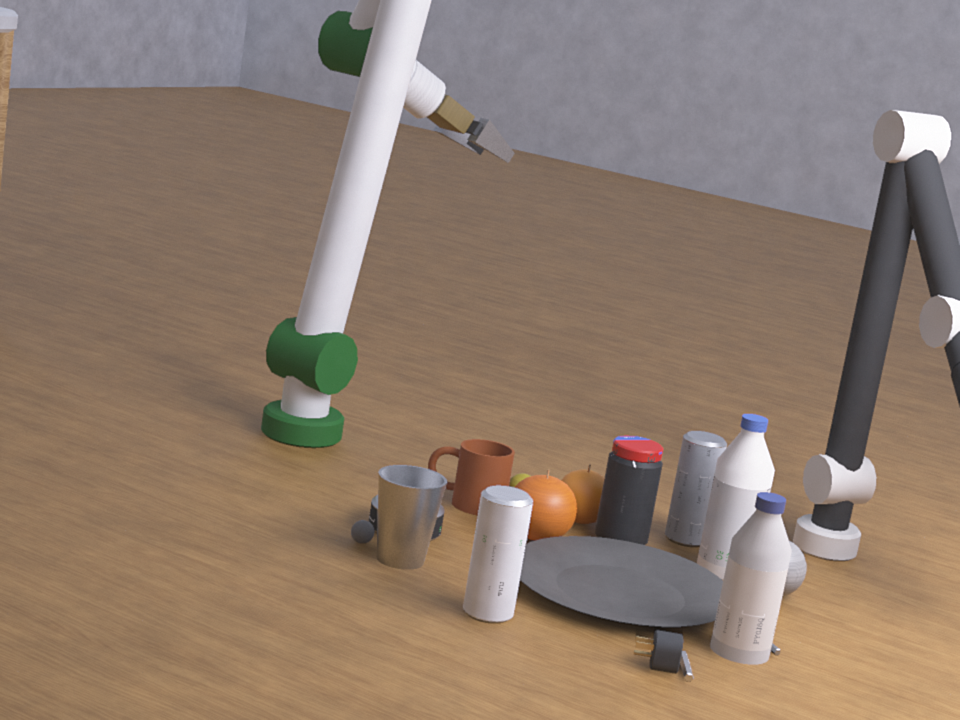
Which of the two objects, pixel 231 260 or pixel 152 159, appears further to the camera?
pixel 152 159

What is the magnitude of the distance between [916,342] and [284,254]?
1.29 meters

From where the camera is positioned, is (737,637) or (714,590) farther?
(714,590)

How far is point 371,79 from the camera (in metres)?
2.19

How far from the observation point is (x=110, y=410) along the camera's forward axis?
88.76 inches

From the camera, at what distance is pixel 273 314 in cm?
289.7

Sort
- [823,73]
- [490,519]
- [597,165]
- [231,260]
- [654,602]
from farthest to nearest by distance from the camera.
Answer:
[597,165] → [823,73] → [231,260] → [654,602] → [490,519]

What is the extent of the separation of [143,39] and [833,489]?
3.94 m

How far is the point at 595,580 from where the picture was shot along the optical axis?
1.92 m

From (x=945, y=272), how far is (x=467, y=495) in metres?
0.62

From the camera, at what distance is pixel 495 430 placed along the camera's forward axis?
8.002 ft

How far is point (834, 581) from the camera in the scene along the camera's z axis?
2049 millimetres

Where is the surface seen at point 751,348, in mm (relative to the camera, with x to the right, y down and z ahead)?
(507, -21, 3217)

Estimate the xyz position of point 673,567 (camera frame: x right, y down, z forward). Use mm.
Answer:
(222, 238, 1974)

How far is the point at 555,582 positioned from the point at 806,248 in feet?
9.03

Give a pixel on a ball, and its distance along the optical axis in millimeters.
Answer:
(362, 531), 1914 millimeters

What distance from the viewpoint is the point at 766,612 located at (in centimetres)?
175.5

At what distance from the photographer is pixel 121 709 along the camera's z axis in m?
1.46

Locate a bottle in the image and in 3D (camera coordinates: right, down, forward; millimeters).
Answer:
[753, 585], at (277, 229, 1746)
